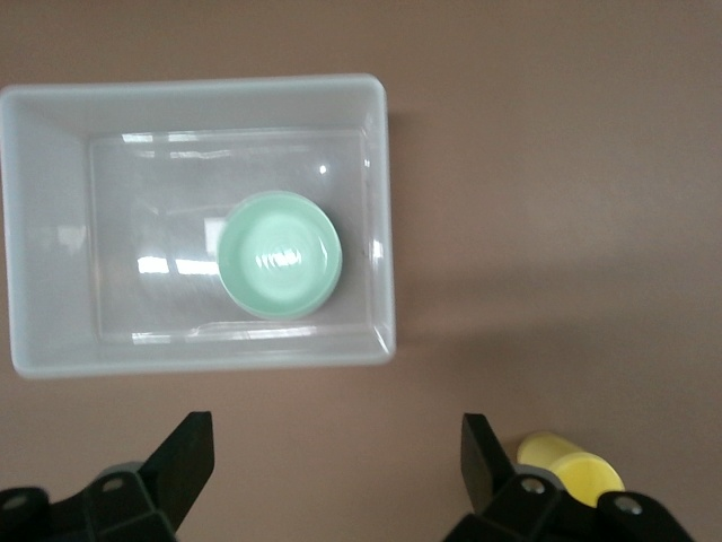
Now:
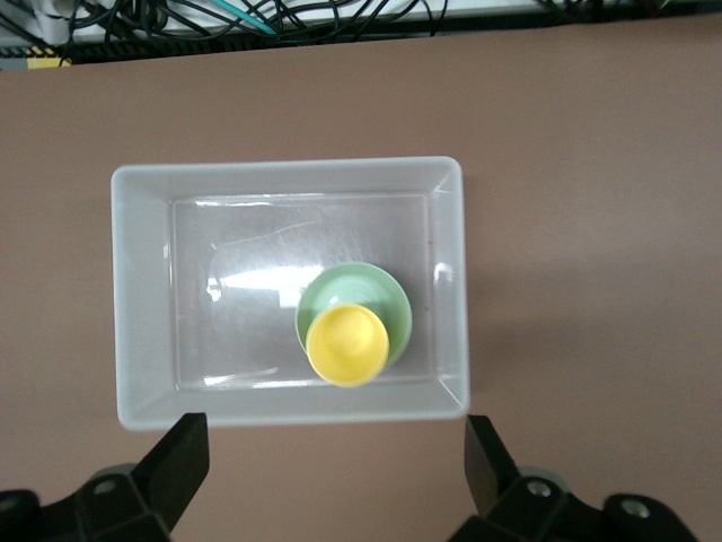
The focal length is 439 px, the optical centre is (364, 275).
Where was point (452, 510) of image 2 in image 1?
[393, 469]
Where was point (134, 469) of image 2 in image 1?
on the gripper
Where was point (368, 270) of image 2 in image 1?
[300, 214]
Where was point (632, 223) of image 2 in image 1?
[583, 163]
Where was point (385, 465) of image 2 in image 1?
[321, 422]
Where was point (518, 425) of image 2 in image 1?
[462, 378]
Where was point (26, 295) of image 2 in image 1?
out of view
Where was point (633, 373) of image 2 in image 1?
[584, 322]
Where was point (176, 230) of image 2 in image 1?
[95, 174]
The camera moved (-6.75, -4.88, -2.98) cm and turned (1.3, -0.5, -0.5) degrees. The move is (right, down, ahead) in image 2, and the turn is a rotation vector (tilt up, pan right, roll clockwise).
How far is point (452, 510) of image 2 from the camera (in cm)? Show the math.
Match in image 1: (393, 469)
Lens distortion: small
With the camera's turn undone = (393, 469) rotated by (-1.3, 0.5, 0.5) degrees = (395, 481)
Shift in x = 395 − 452 = -57 px
Pixels from centre = 395 − 364 = 31 px
Depth = (focal length × move right − pixels from centre × move ahead) / shift = (439 × (-6.75) − 31 × (-2.98)) / (-57) = (-2963.25 − (-92.38)) / (-57) = -2870.87 / (-57) = 50.4 cm
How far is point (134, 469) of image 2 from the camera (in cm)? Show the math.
Match in image 1: it moves with the camera, so can't triangulate
Depth by eye ≈ 11.7 cm
